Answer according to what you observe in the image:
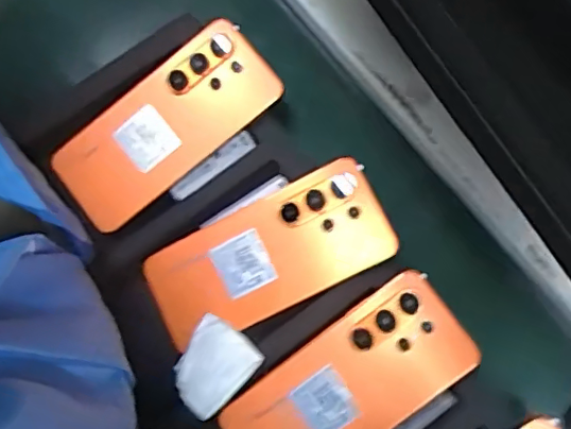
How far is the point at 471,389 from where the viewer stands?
1.327 feet

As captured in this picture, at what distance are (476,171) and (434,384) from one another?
0.156 metres

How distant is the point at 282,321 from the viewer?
0.415m

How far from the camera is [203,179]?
0.450 metres

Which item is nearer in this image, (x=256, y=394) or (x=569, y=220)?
(x=569, y=220)

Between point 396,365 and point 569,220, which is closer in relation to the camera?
point 569,220

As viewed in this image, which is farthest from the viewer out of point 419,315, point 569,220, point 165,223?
point 165,223

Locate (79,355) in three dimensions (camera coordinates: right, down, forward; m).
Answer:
(-0.100, 0.068, 0.289)

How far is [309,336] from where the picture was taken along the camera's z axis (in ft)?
1.346

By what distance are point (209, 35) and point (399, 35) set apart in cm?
16.9

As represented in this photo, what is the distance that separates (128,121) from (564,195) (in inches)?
11.94

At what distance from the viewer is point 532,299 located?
1.435 feet

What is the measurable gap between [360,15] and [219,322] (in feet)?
0.829

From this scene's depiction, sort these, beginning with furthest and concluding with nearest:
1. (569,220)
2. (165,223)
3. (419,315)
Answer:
(165,223) → (419,315) → (569,220)

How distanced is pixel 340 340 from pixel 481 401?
0.339 feet

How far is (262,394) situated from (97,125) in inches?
8.90

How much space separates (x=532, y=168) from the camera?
26.5 centimetres

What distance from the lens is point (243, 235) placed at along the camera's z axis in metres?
0.423

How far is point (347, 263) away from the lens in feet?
1.358

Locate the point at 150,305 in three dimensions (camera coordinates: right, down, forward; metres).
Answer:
(-0.097, 0.065, 0.426)

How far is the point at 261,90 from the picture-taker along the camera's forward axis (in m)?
0.433

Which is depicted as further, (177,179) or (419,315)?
(177,179)

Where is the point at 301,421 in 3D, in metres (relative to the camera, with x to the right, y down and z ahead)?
(0.011, 0.141, 0.406)
